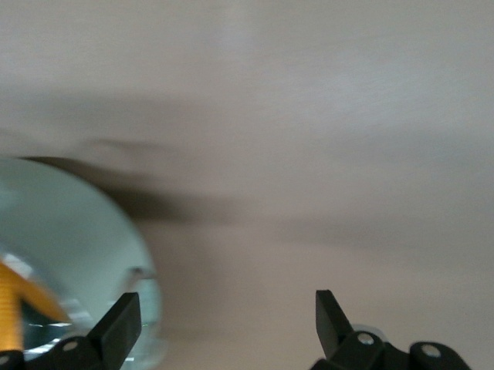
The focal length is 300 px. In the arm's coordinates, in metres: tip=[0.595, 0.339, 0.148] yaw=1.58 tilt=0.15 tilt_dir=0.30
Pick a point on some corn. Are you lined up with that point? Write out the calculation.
Corn: pixel (15, 309)
Where the gripper would land: (230, 207)
Error right in the image ≈ -0.169 m
Error up in the image ≈ -0.052 m
Image right, in the arm's axes = (cos(yaw), sin(yaw)) = (cos(1.58), sin(1.58)) = (-0.009, 1.000)
Image up, in the arm's axes = (-sin(yaw), cos(yaw)) = (-1.000, -0.009)
Move = error right · image right + error up · image up = -0.169 · (-0.009, 1.000) + (-0.052) · (-1.000, -0.009) = (0.054, -0.169) m
New position = tip + move = (0.595, 0.339) + (0.054, -0.169) = (0.649, 0.170) m
Distance to move = √(0.054² + (-0.169)²) = 0.177 m
Lined up (within 0.02 m)? 0.177 ≥ 0.02, so no
